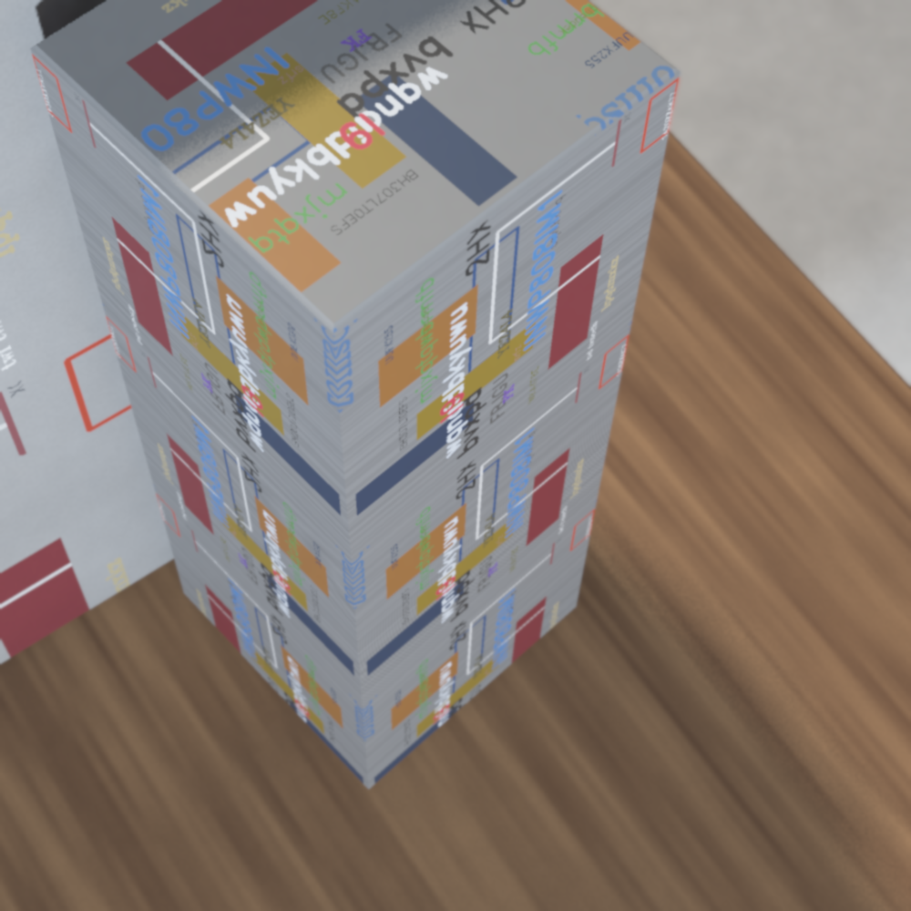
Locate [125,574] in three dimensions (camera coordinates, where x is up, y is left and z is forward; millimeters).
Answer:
(-30, 85, 446)

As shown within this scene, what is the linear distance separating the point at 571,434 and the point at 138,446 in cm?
10.8

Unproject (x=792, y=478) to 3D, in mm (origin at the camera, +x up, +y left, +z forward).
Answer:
(-6, -91, 472)

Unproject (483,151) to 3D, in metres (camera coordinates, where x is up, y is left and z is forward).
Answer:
(0.046, -0.004, 0.263)

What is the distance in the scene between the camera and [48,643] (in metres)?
0.445

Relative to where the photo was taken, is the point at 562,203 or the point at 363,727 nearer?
the point at 562,203

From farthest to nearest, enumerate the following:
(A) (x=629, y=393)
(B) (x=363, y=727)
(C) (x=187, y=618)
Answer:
1. (A) (x=629, y=393)
2. (C) (x=187, y=618)
3. (B) (x=363, y=727)

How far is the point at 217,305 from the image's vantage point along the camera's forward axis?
28.1 centimetres

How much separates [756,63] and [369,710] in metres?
1.205

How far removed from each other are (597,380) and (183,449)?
0.086 meters

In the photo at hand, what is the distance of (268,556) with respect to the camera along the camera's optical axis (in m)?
0.358

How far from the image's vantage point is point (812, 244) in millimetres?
1397

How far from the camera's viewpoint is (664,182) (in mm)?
520

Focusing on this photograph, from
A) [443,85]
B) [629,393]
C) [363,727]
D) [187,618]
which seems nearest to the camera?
[443,85]

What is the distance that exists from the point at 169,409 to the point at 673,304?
198 millimetres

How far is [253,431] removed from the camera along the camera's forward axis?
309mm

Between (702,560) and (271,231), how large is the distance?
0.233m

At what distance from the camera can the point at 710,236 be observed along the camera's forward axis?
0.511m

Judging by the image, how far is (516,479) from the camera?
13.72 inches

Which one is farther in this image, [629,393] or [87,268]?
[629,393]

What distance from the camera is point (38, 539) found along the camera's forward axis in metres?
0.406

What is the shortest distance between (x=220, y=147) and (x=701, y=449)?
241 mm
